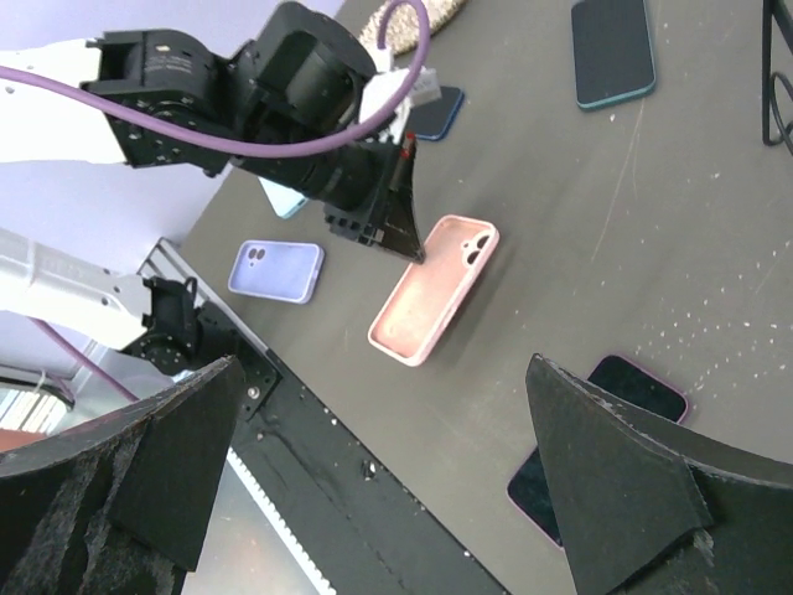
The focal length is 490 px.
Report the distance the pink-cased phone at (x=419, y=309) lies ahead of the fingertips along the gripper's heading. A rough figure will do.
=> 23 centimeters
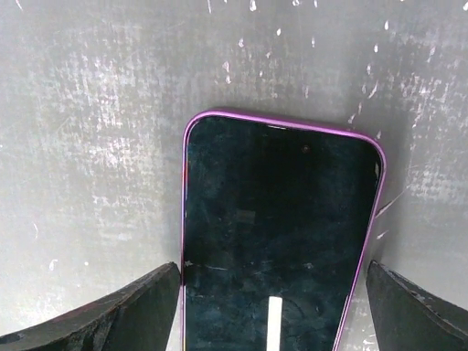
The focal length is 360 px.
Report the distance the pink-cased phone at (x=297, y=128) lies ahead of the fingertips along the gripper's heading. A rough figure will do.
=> 2 centimeters
